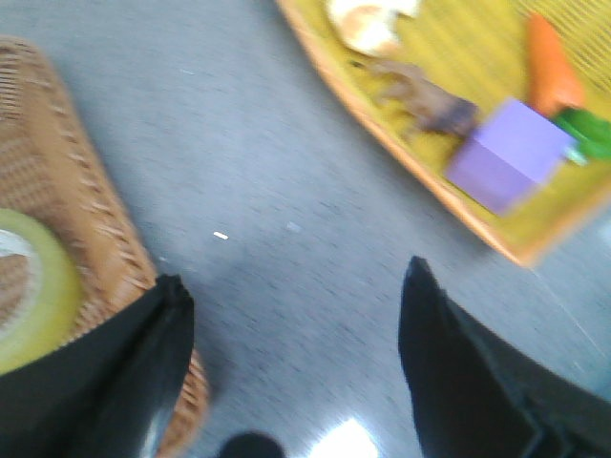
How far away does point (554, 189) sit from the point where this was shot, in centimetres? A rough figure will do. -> About 41 cm from the camera.
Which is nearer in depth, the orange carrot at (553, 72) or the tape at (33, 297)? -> Should be the tape.
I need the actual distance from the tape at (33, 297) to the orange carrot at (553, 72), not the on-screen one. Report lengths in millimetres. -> Around 456 mm.
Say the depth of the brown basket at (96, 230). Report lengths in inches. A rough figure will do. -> The brown basket at (96, 230) sits about 13 in away.
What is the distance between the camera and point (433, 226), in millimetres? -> It's about 408 mm away.
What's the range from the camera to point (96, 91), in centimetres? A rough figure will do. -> It's about 43 cm away.
